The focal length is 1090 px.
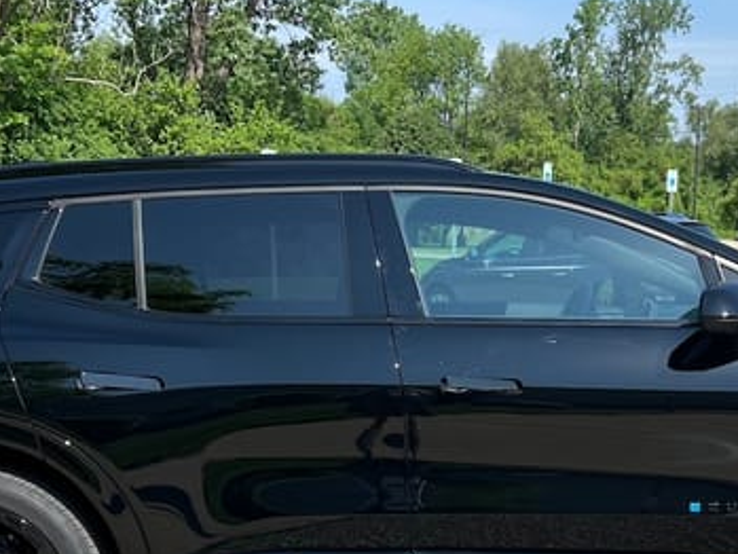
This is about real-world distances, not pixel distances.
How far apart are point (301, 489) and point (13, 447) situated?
2.76 ft

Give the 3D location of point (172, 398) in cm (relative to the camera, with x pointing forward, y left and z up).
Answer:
(320, 56, -35)

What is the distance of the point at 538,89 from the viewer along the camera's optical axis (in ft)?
261

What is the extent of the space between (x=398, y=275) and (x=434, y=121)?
213 feet

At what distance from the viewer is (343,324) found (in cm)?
328

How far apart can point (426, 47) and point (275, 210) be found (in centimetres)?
7465

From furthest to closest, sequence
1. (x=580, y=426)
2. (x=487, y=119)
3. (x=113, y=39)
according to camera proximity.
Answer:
(x=487, y=119) → (x=113, y=39) → (x=580, y=426)

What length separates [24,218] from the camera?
138 inches

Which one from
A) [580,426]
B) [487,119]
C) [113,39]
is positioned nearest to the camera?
[580,426]

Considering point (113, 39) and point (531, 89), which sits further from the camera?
point (531, 89)

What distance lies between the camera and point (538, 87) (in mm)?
79498

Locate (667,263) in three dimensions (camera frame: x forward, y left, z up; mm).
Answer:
(3358, -931, 43)

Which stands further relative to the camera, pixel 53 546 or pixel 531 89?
pixel 531 89

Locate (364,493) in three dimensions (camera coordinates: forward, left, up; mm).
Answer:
(3188, 11, -633)

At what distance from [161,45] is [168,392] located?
30.4 meters

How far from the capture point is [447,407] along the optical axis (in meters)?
3.16

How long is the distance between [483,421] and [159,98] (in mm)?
23765

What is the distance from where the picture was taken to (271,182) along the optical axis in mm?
3476

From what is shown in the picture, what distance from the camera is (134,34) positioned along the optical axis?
104 feet

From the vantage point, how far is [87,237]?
3464mm

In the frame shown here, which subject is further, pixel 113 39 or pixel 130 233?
pixel 113 39

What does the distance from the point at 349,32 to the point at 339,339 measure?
29.5 metres

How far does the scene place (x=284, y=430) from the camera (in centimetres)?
319
